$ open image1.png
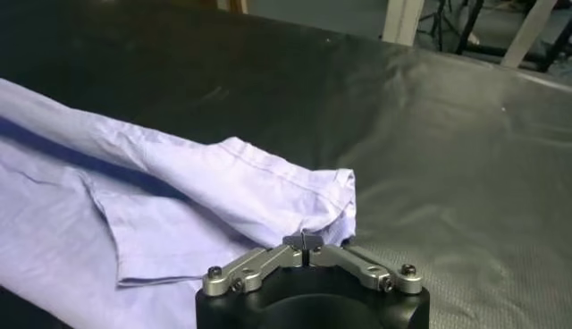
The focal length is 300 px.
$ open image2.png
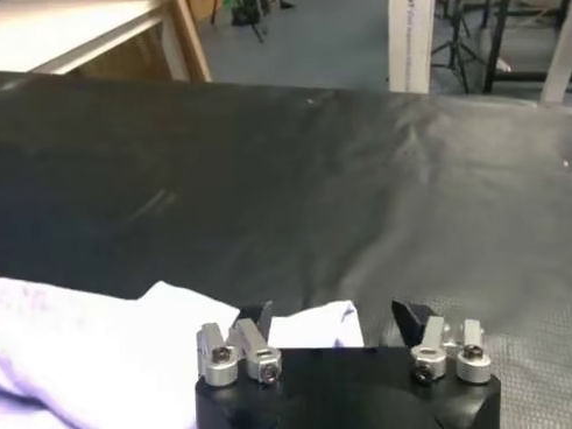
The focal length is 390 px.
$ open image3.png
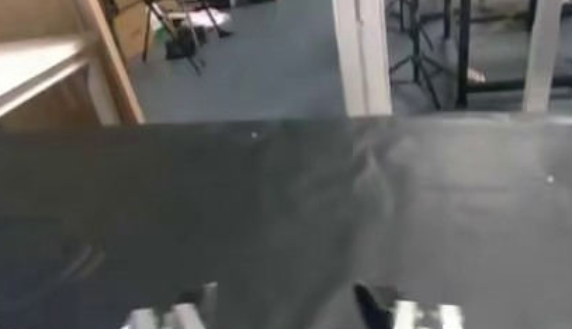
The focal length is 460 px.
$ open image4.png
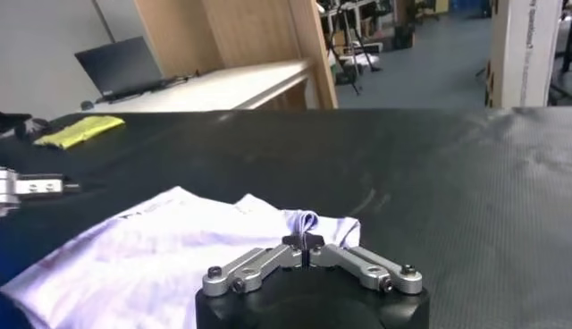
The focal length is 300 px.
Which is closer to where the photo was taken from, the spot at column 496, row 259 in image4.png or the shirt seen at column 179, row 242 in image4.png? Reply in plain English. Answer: For the spot at column 496, row 259 in image4.png versus the shirt seen at column 179, row 242 in image4.png, closer to the camera is the spot at column 496, row 259 in image4.png.
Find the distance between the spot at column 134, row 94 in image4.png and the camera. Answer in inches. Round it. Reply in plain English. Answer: The estimated depth of the spot at column 134, row 94 in image4.png from the camera is 62 inches.
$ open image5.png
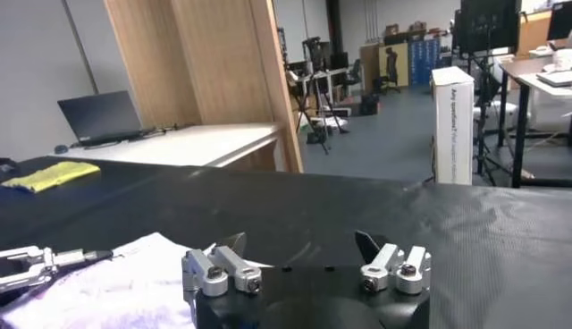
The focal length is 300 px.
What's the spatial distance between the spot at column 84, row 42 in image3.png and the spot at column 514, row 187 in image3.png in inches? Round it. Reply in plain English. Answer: The direct distance between the spot at column 84, row 42 in image3.png and the spot at column 514, row 187 in image3.png works out to 45 inches.
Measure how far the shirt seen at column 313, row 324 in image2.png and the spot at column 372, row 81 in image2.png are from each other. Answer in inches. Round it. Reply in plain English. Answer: The vector from the shirt seen at column 313, row 324 in image2.png to the spot at column 372, row 81 in image2.png has a length of 93 inches.
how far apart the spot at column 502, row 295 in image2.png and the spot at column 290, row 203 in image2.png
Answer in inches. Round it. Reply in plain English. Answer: The spot at column 290, row 203 in image2.png lies at a distance from the spot at column 502, row 295 in image2.png of about 7 inches.
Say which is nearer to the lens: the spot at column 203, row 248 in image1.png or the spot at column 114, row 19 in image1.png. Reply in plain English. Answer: Of the spot at column 203, row 248 in image1.png and the spot at column 114, row 19 in image1.png, the shallower in depth is the spot at column 203, row 248 in image1.png.
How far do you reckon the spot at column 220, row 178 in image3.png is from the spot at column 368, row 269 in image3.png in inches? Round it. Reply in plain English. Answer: The Euclidean distance from the spot at column 220, row 178 in image3.png to the spot at column 368, row 269 in image3.png measures 8 inches.
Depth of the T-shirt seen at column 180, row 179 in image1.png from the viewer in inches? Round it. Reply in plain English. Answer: Looking through the camera, the T-shirt seen at column 180, row 179 in image1.png is about 10 inches away.
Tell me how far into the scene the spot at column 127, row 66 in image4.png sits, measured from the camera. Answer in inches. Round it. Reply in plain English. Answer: In camera coordinates, the spot at column 127, row 66 in image4.png has a depth of 61 inches.
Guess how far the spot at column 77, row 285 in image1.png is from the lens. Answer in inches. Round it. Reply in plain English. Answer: In camera coordinates, the spot at column 77, row 285 in image1.png has a depth of 9 inches.
